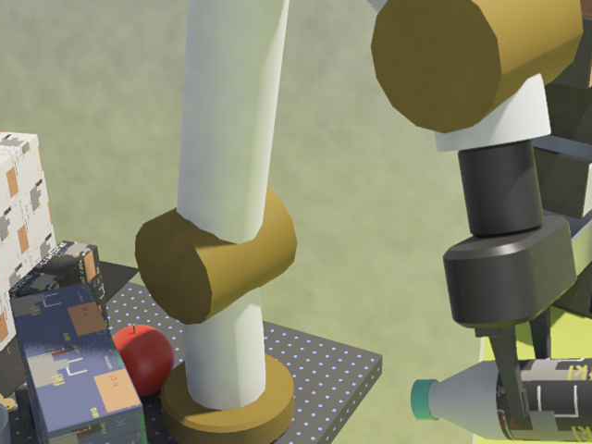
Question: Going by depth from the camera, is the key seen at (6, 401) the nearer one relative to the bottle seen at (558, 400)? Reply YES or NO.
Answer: NO.

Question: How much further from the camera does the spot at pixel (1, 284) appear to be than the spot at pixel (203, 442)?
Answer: 5.8 in.

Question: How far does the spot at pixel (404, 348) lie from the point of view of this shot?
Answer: 55.5 in.

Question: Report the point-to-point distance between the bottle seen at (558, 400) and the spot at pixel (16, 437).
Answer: 20.8 in.

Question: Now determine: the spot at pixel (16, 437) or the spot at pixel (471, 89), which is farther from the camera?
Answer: The spot at pixel (16, 437).

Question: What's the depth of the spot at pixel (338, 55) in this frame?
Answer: 49.1 in.

